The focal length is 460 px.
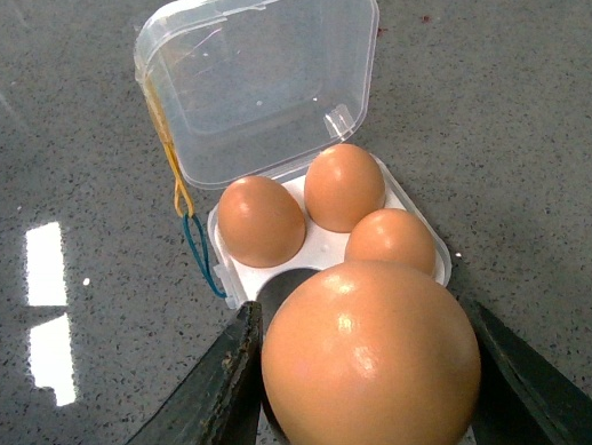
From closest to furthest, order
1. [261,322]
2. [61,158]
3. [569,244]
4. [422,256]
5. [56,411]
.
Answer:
[261,322]
[422,256]
[56,411]
[569,244]
[61,158]

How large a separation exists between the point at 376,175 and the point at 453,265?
70 millimetres

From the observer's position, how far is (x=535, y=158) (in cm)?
29.2

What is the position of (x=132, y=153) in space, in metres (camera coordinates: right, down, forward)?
(-0.117, -0.049, 0.327)

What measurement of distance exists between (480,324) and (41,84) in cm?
41.8

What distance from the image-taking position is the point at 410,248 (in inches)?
7.59

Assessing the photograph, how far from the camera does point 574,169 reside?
284mm

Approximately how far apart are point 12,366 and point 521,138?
0.33 metres

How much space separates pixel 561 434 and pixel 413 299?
0.094 feet

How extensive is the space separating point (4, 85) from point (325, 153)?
0.32m

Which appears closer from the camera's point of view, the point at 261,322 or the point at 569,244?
the point at 261,322

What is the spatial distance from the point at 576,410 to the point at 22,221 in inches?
12.61

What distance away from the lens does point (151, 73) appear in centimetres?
17.5

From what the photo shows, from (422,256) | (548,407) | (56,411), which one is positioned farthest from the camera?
(56,411)

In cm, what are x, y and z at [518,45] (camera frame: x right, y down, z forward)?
(18.7, -14.9, 37.0)

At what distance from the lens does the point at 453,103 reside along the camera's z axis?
1.085 ft

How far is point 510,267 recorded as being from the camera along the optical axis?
24.5cm

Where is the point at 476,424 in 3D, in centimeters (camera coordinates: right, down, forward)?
(3.3, 3.7, 8.1)

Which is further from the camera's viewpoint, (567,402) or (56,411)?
(56,411)

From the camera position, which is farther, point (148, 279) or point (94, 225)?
point (94, 225)

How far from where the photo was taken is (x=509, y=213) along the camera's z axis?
267 mm

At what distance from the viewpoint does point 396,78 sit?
356 millimetres

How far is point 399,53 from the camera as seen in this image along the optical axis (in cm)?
37.8
